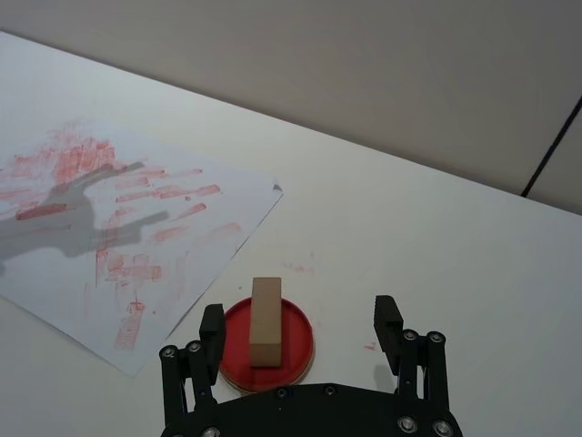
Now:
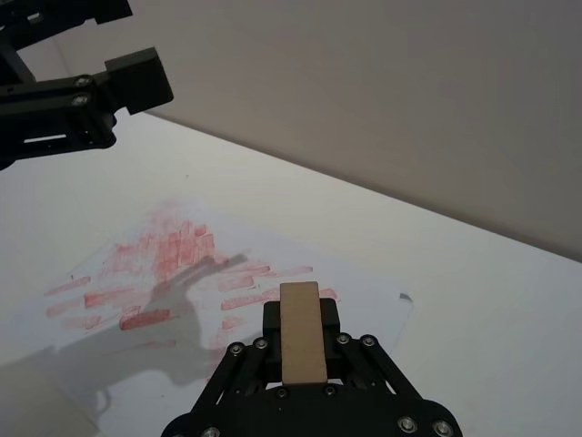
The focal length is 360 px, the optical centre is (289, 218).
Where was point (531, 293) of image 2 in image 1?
[377, 184]
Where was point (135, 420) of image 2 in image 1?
[27, 282]
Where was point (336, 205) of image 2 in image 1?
[231, 124]
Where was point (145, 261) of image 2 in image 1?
[46, 169]
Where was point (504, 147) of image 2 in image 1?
[359, 66]
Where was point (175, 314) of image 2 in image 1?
[72, 207]
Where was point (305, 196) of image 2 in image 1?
[203, 118]
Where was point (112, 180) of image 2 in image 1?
[13, 104]
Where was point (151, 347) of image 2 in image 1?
[46, 231]
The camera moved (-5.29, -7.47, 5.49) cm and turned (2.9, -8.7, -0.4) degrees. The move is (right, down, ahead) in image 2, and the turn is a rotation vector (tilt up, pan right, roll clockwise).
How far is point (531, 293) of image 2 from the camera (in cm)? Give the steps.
In image 1: (377, 184)
Lens distortion: small
Corrected for the turn = (377, 184) rotated by (-2.9, 8.7, 0.4) degrees = (437, 202)
Disparity in x = 437 - 531 = -94 px
Pixels from centre = 437 - 289 = 148 px
Depth = (focal length * move right - pixels from centre * move ahead) / disparity = (360 * (-5.29) - 148 * 5.49) / (-94) = (-1904.4 - 812.52) / (-94) = -2716.92 / (-94) = 28.9 cm
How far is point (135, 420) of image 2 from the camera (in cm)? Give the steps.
In image 1: (27, 282)
Lens distortion: small
Corrected for the turn = (27, 282) rotated by (-2.9, 8.7, 0.4) degrees = (100, 293)
Disparity in y = 293 - 420 = -127 px
Pixels from centre = 293 - 218 = 75 px
Depth = (focal length * move down - pixels from centre * move ahead) / disparity = (360 * (-7.47) - 75 * 5.49) / (-127) = (-2689.2 - 411.75) / (-127) = -3100.95 / (-127) = 24.4 cm
